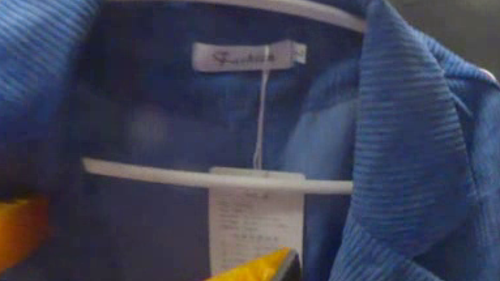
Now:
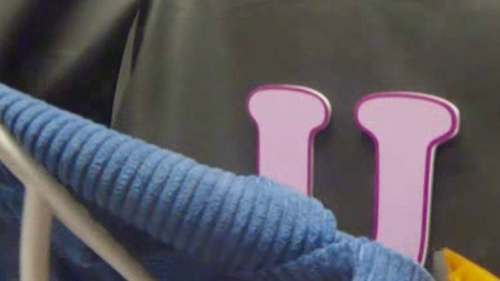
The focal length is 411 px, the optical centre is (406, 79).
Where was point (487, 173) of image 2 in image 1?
out of view
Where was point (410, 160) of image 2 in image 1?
out of view
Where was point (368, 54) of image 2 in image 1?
out of view
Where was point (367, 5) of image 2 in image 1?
out of view
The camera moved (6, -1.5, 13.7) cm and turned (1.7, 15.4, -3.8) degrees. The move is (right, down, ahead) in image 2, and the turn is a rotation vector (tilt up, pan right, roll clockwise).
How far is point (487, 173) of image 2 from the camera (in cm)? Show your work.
Match in image 1: out of view, so can't triangulate
Depth by eye ≈ 39.7 cm
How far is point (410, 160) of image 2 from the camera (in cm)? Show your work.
Match in image 1: out of view, so can't triangulate
Depth by eye ≈ 43.0 cm
